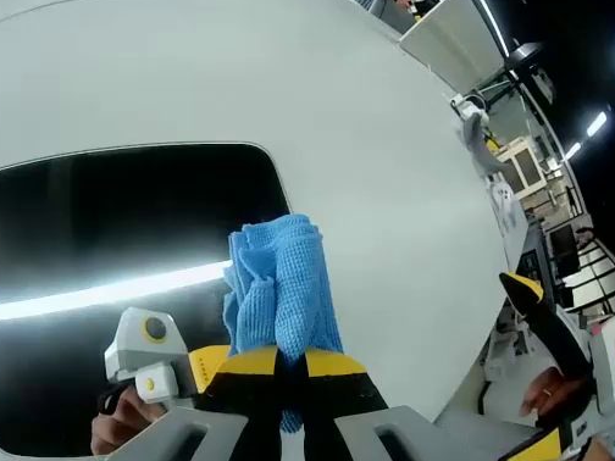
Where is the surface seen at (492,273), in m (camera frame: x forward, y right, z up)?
(0.377, 0.338, -0.072)

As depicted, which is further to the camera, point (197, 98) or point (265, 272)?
point (197, 98)

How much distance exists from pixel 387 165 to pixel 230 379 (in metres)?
0.260

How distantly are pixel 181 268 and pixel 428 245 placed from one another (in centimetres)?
24.4

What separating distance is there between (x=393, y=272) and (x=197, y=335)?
16.4cm

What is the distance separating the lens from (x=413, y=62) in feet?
2.306

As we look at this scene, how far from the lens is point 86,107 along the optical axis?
0.111 meters

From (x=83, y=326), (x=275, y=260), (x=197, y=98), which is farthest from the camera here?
(x=197, y=98)

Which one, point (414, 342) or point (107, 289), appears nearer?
point (107, 289)

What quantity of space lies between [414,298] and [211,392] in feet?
0.640

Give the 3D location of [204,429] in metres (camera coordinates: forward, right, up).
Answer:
(0.054, -0.028, -0.057)

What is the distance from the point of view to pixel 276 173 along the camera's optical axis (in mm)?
173

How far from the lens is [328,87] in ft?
0.914

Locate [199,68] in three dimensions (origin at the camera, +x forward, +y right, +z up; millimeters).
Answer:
(178, -89, 142)

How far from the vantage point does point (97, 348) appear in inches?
3.10

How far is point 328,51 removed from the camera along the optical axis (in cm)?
33.9

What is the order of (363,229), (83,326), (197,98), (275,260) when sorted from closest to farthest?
(83,326), (275,260), (197,98), (363,229)

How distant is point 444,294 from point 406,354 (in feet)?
0.320

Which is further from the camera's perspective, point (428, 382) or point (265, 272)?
point (428, 382)

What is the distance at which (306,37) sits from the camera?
328 millimetres

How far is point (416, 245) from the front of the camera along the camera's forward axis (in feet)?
0.811

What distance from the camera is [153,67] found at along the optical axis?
0.500ft

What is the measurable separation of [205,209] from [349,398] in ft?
0.385
